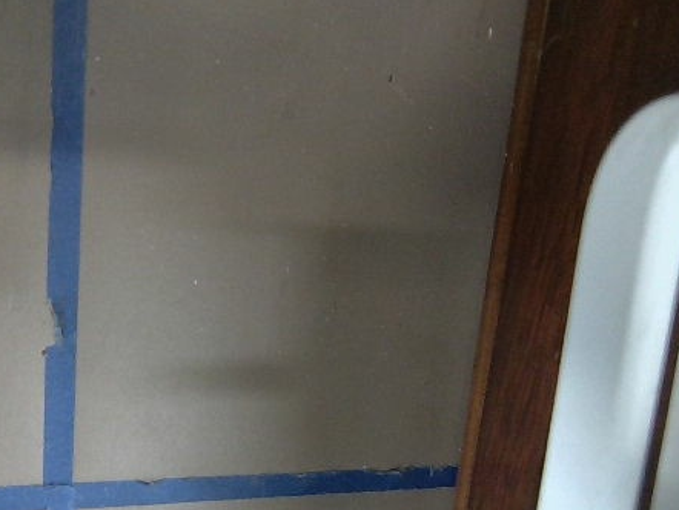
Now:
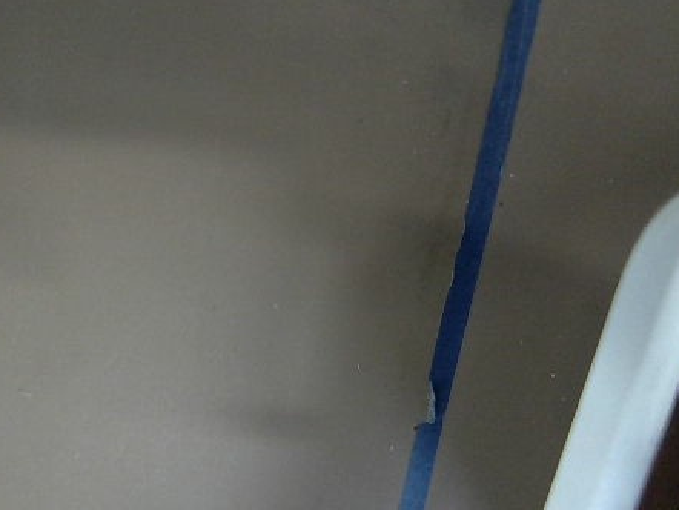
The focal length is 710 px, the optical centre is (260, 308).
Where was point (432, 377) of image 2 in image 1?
[50, 295]
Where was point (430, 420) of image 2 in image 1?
[59, 342]
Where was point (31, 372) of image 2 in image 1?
out of view
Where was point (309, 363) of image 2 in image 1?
out of view
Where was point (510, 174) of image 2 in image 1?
[96, 57]
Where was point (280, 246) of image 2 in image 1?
out of view
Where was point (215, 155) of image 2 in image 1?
out of view
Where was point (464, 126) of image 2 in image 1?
[28, 4]
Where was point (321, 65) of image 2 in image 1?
out of view
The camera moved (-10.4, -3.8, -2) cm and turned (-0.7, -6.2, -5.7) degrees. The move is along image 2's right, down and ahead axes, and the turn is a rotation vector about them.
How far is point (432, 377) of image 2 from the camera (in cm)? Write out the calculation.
In image 1: (50, 295)
Lens distortion: small
With the camera's turn undone = (50, 295) rotated by (0.7, 6.2, 5.7) degrees = (134, 270)
Shift in x = 134 - 432 = -298 px
Pixels from centre = 134 - 260 = -126 px
Depth = (focal length * move right - pixels from centre * move ahead) / shift = (710 * (-10.4) - (-126) * (-2)) / (-298) = (-7384 - 252) / (-298) = -7636 / (-298) = 25.6 cm
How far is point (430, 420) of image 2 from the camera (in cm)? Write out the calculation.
In image 1: (59, 342)
Lens distortion: small
With the camera's turn undone = (59, 342) rotated by (0.7, 6.2, 5.7) degrees = (138, 317)
Shift in x = 138 - 430 = -292 px
Pixels from centre = 138 - 260 = -122 px
Depth = (focal length * move right - pixels from centre * move ahead) / shift = (710 * (-10.4) - (-122) * (-2)) / (-292) = (-7384 - 244) / (-292) = -7628 / (-292) = 26.1 cm
